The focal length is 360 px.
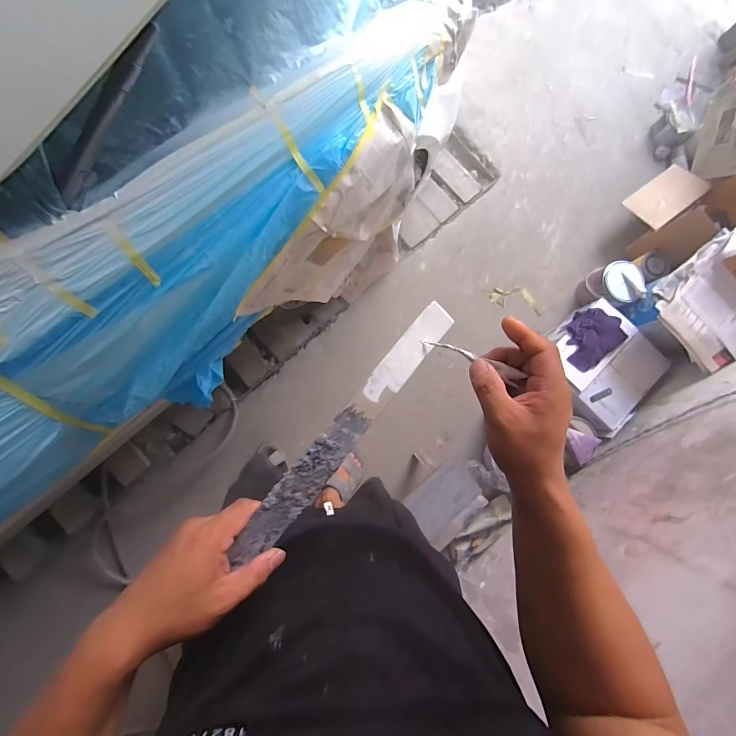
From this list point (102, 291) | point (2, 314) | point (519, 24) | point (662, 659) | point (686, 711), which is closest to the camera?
point (2, 314)

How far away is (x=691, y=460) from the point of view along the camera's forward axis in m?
0.981

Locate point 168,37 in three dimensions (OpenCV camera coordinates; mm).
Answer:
(-275, -456, 494)

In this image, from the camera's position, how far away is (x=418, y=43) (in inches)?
26.46

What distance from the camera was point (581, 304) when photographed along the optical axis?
1.464 metres

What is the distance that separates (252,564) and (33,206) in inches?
20.49

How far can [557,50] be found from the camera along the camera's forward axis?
1653 millimetres

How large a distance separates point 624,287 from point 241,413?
149.7 cm

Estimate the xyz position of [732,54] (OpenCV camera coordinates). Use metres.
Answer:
(1.741, -1.495, 1.705)

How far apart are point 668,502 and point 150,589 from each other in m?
1.115

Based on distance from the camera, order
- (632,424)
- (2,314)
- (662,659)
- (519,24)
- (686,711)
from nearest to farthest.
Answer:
(2,314), (686,711), (662,659), (632,424), (519,24)

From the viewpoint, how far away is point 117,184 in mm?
492

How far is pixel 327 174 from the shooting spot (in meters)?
0.648

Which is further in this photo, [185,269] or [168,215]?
[185,269]

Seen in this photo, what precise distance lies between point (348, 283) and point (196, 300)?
76.6cm

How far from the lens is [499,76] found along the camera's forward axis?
157.9cm

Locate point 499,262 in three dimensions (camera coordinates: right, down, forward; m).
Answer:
(0.543, -0.436, 1.480)

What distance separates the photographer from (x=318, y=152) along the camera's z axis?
0.622 metres

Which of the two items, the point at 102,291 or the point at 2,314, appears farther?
the point at 102,291

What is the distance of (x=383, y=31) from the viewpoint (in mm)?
651

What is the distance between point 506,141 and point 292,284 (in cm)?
130.6

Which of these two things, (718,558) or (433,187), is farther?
(433,187)

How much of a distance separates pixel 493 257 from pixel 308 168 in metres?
1.066
